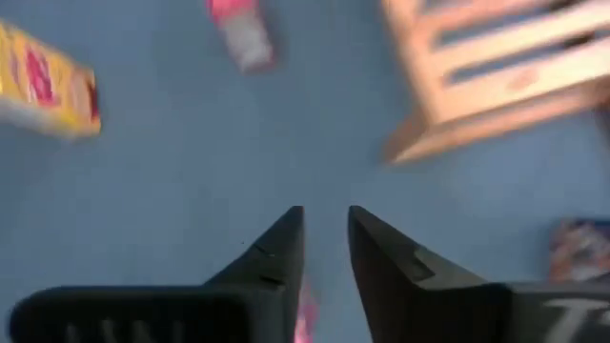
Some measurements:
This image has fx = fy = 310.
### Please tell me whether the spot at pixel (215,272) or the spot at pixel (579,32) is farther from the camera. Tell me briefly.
Farther: the spot at pixel (215,272)

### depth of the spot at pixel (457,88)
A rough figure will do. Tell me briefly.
Maybe 0.18 m.

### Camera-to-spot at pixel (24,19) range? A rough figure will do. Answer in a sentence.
That's 0.40 m.

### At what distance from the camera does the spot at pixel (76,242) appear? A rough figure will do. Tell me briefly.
Approximately 0.36 m.

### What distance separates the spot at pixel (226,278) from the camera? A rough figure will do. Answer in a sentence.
It's 0.06 m away.

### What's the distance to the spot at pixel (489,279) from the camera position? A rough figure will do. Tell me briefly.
Looks like 0.32 m.

